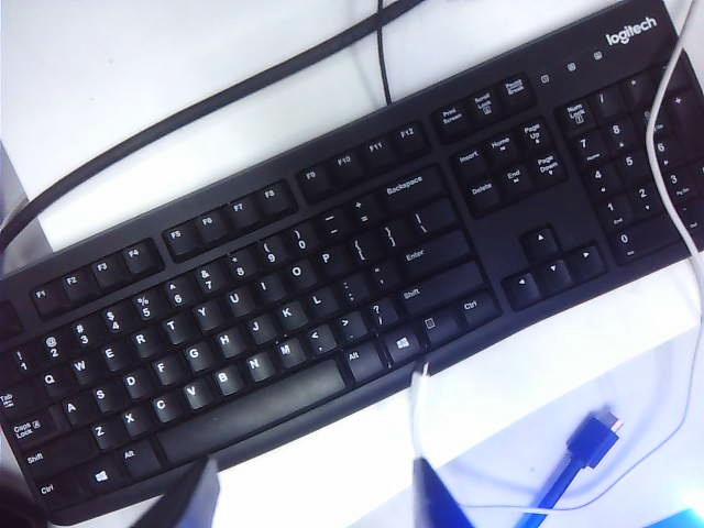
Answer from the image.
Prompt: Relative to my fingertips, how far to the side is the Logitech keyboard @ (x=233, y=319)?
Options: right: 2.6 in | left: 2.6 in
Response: left: 2.6 in

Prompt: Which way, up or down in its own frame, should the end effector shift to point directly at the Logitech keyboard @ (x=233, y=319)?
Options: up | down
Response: down

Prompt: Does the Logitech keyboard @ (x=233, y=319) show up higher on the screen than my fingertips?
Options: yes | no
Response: yes

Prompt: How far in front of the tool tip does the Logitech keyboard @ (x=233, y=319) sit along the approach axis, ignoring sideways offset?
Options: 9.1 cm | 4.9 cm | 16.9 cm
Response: 16.9 cm

